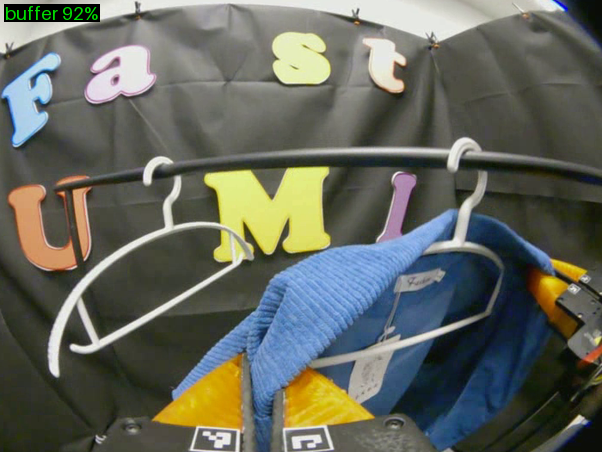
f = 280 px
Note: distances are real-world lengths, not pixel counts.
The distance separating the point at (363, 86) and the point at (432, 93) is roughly 33 cm.
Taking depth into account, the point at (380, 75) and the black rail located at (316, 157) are 79 cm apart.
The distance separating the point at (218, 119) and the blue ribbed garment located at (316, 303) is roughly 66 cm.
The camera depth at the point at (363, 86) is 75 cm.
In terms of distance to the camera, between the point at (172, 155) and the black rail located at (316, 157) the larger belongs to the point at (172, 155).
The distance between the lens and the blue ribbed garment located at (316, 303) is 12 cm.
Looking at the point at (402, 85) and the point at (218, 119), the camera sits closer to the point at (218, 119).
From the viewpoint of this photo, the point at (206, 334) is 73 cm away.
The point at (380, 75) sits 76 cm from the camera.
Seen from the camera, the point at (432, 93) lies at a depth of 85 cm.
